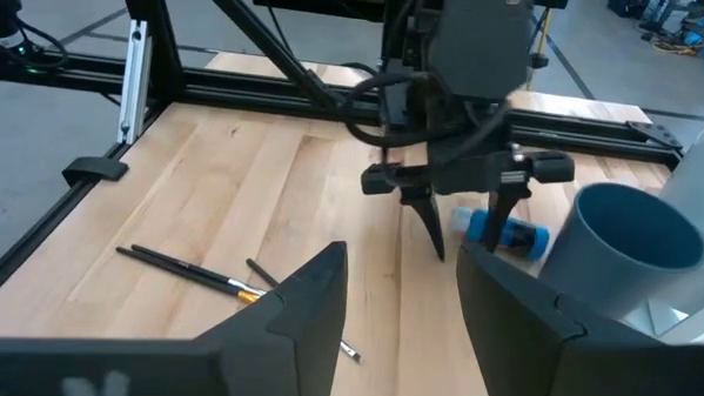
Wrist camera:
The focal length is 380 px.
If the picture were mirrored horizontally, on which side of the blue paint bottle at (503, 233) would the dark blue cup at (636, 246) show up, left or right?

left

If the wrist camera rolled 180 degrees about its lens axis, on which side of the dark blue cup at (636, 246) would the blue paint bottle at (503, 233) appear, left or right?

right

